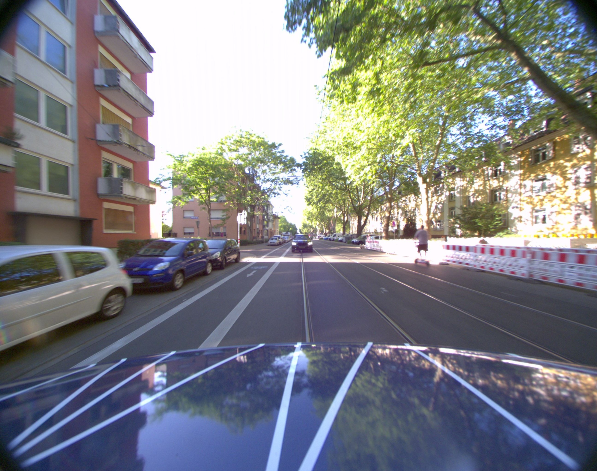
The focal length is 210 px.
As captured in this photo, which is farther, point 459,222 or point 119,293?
point 459,222

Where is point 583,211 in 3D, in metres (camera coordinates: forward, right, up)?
(16.45, 22.27, 2.09)

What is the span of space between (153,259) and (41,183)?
907 centimetres

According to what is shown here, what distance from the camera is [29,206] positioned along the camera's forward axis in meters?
8.20

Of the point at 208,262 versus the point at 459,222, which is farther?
the point at 459,222

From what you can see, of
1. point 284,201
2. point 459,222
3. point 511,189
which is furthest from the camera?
point 284,201

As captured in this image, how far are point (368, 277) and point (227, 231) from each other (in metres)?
30.7

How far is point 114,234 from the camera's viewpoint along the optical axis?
1179cm

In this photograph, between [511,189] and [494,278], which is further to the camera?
[511,189]

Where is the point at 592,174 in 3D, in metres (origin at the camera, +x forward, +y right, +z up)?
(15.96, 22.25, 4.83)

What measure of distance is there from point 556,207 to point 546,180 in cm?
259

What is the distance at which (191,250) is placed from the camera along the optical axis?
7291 millimetres

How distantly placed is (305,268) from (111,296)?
25.3 ft

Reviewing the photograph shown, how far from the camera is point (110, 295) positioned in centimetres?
410

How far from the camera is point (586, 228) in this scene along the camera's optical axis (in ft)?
53.4

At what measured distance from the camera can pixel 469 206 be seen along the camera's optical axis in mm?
28346

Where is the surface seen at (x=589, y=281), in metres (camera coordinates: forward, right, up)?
(6.41, 8.87, -1.35)

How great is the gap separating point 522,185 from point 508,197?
2.15m

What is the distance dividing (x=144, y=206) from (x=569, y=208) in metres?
32.4

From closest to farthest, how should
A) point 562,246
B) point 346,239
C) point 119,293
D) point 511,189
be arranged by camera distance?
1. point 119,293
2. point 562,246
3. point 511,189
4. point 346,239

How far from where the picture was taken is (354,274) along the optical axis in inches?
353

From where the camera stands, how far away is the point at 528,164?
20.4 meters

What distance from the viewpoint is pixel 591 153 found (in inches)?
630
